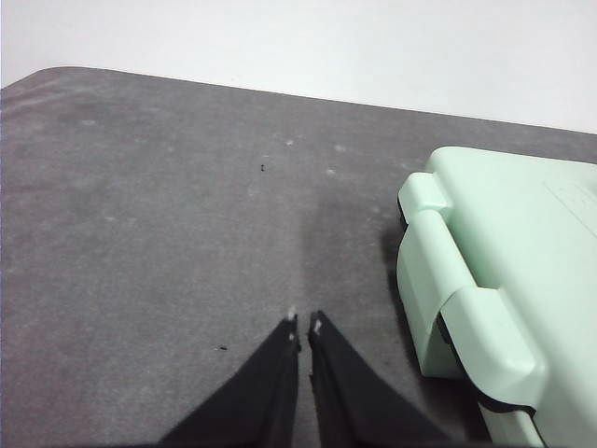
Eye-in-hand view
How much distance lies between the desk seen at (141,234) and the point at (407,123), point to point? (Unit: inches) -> 17.8 inches
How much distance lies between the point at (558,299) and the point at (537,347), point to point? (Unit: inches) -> 1.2 inches
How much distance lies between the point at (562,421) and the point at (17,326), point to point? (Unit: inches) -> 11.1 inches
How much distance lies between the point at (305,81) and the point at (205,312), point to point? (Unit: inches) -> 19.5 inches
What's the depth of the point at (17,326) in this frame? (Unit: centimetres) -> 24.9 centimetres
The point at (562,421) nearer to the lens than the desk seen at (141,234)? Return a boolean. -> true
